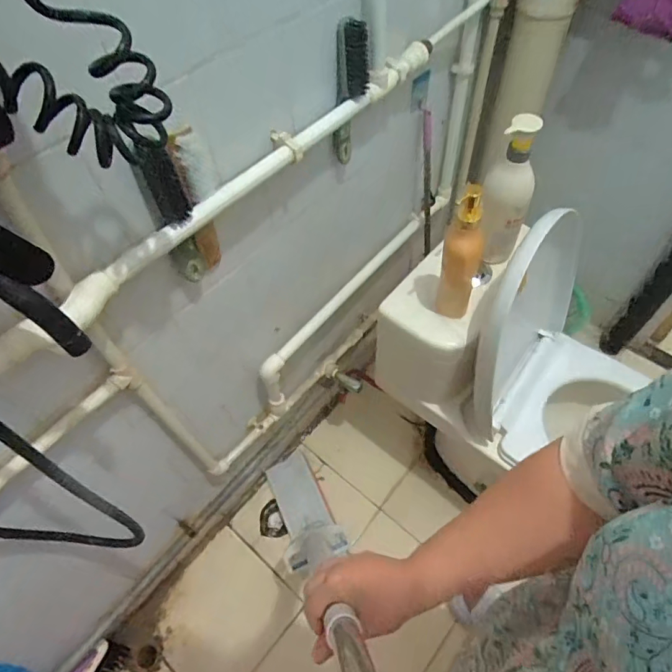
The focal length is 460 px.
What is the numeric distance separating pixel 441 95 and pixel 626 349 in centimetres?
101.1

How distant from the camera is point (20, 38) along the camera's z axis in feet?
1.415

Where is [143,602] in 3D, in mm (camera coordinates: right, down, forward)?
(-473, 658, 1134)

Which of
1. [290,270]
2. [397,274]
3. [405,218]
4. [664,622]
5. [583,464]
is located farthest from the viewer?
[397,274]

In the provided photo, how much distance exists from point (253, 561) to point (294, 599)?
0.140 m

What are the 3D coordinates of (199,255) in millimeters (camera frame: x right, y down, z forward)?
(-196, -116, 666)

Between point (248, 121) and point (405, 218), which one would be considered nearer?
point (248, 121)

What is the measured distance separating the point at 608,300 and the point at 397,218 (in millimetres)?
963

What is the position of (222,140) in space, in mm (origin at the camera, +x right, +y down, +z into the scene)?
(-213, -367, 868)

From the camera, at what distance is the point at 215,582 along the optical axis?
3.736 feet

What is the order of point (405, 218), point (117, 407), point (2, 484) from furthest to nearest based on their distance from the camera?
point (405, 218)
point (117, 407)
point (2, 484)

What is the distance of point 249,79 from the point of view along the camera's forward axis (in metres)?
0.754

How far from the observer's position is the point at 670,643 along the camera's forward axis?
19.8cm

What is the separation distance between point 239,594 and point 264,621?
0.091 metres

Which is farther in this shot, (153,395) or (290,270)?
(290,270)

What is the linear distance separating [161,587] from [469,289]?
40.79 inches

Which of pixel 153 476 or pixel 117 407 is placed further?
pixel 153 476

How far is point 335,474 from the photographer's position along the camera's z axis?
52.60 inches

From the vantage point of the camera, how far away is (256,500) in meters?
1.294

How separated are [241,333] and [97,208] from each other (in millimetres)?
394

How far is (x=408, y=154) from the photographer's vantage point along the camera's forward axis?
0.970m

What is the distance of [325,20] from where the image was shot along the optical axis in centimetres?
62.7

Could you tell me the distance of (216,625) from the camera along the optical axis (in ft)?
3.698
